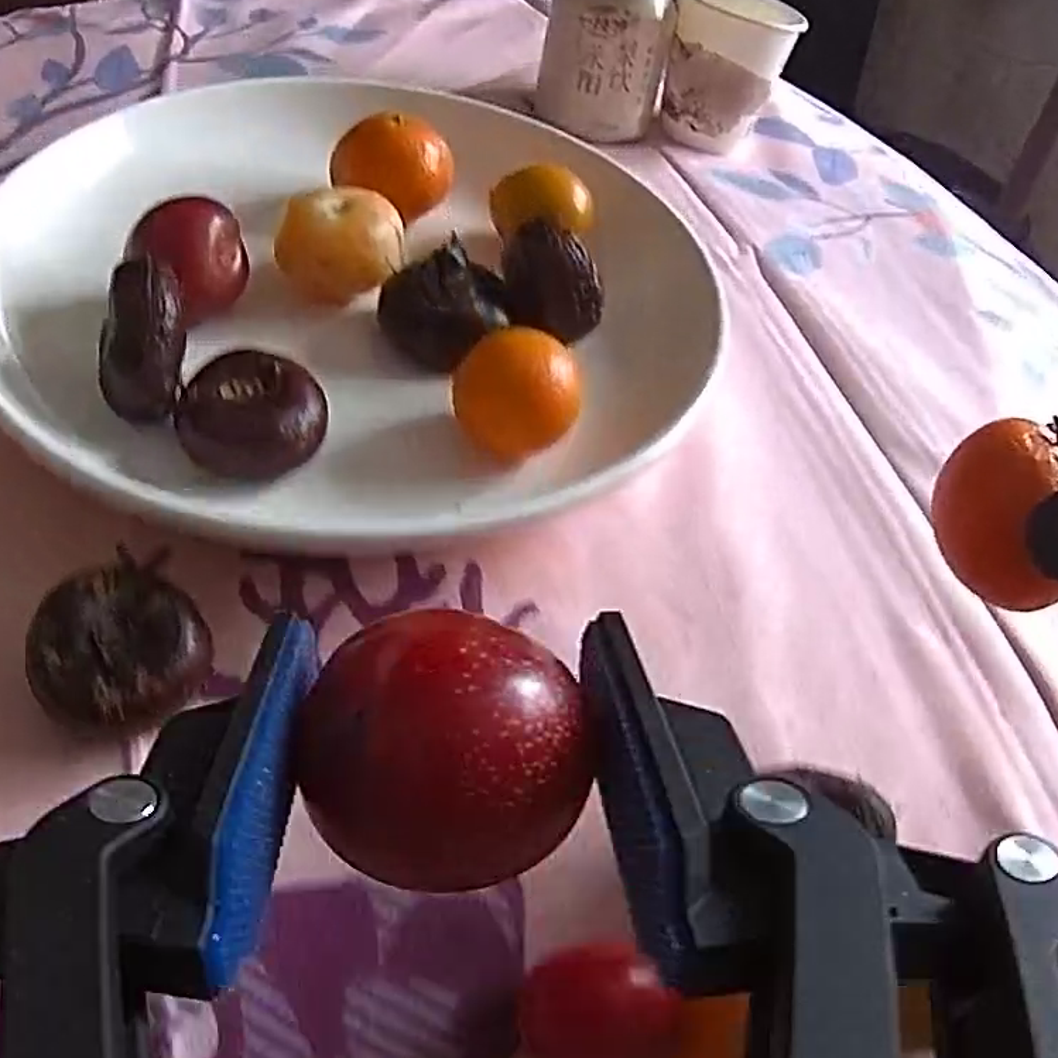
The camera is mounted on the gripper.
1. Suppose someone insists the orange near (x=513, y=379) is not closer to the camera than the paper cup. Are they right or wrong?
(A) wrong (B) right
(A) wrong
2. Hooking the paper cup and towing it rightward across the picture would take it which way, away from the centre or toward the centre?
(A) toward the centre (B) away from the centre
(B) away from the centre
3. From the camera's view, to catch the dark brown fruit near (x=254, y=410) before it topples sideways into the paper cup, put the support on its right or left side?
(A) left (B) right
(B) right
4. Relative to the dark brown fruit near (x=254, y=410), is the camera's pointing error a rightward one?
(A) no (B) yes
(B) yes
